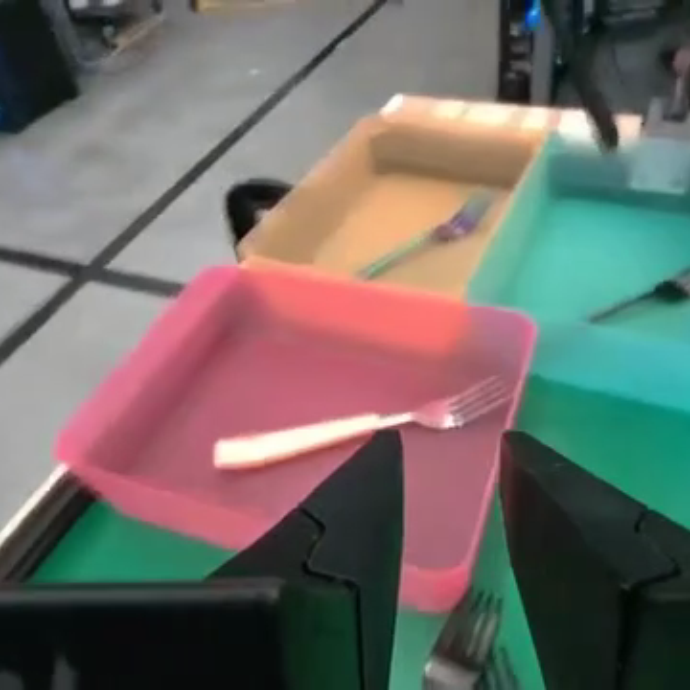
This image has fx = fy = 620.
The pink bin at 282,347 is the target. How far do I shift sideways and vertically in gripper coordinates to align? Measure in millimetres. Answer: Shift 99 millimetres left and 111 millimetres down.
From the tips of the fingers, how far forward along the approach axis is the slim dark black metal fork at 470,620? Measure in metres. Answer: 0.166 metres ahead.
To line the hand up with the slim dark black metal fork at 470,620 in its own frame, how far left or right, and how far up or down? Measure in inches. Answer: Shift 1.2 inches right and 7.6 inches down.
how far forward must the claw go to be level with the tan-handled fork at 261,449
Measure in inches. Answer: I'd say 10.5 inches.
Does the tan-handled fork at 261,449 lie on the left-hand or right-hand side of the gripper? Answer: Left, that's it.
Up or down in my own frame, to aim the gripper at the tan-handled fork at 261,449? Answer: You'd move down.
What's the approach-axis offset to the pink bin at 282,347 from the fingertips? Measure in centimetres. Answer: Roughly 36.8 centimetres ahead of the tips.
